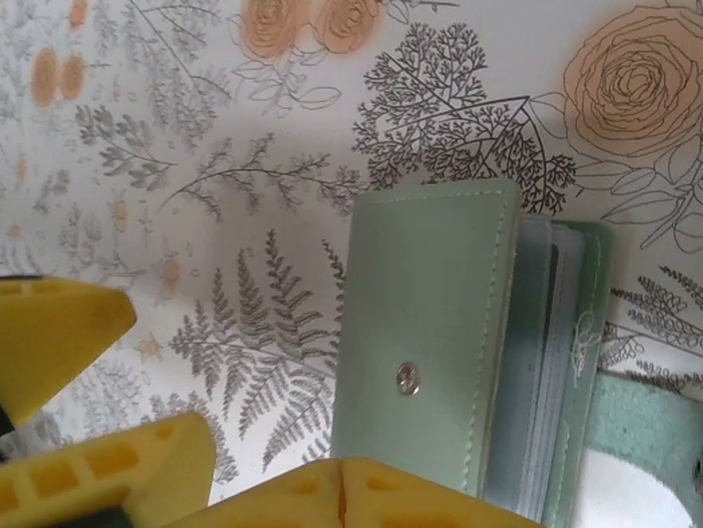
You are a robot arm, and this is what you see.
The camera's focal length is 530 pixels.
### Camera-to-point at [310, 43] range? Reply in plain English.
Measured from the camera, the point at [310, 43] is 208 mm away.

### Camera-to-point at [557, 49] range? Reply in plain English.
Measured from the camera, the point at [557, 49] is 153 mm away.

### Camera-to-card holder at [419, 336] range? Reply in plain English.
Measured from the camera, the card holder at [419, 336] is 136 mm away.

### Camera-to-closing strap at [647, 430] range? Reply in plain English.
Measured from the camera, the closing strap at [647, 430] is 136 mm away.

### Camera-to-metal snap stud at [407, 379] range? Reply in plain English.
Measured from the camera, the metal snap stud at [407, 379] is 139 mm away.

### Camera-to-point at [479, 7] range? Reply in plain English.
Measured from the camera, the point at [479, 7] is 168 mm away.

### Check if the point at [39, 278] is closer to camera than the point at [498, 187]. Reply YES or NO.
NO

